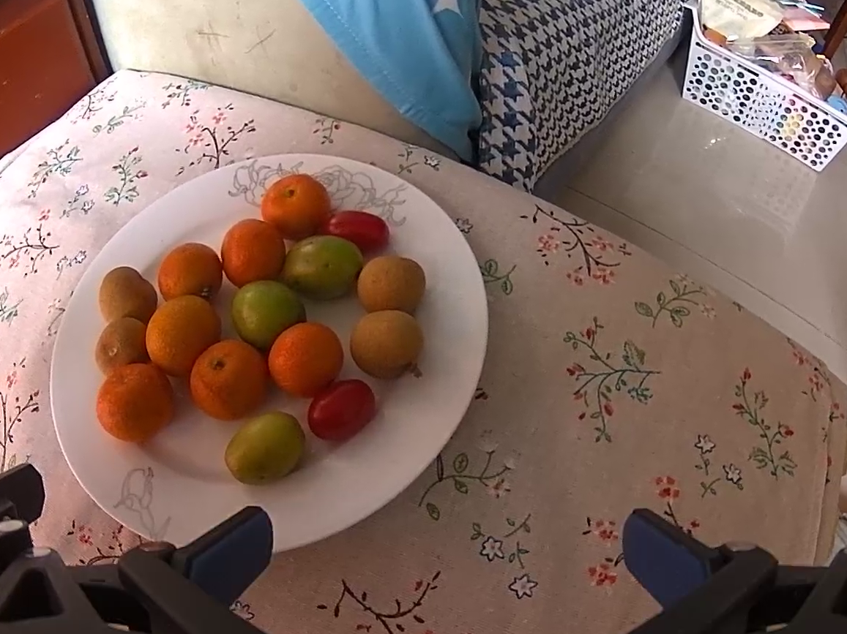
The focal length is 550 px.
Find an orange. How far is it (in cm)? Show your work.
Pixel: (305, 360)
Edge pixels: (275, 383), (335, 333)
Apparent size = sqrt((335 - 275)^2 + (383 - 333)^2) = 78 px
Actual size ≈ 3.0 cm
Distance = focal length * actual size / apparent size = 550 * 3.0 / 78 = 21.2 cm
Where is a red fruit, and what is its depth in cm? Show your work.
Pixel: (342, 409)
Edge pixels: (312, 431), (370, 388)
Apparent size = sqrt((370 - 312)^2 + (431 - 388)^2) = 72 px
Actual size ≈ 2.7 cm
Distance = focal length * actual size / apparent size = 550 * 2.7 / 72 = 20.6 cm
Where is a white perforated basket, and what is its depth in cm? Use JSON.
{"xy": [724, 82], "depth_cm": 84.3}
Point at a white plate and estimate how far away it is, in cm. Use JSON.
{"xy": [167, 488], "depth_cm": 19.1}
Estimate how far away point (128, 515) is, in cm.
18.2
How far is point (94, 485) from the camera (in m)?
0.185
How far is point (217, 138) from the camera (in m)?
0.291
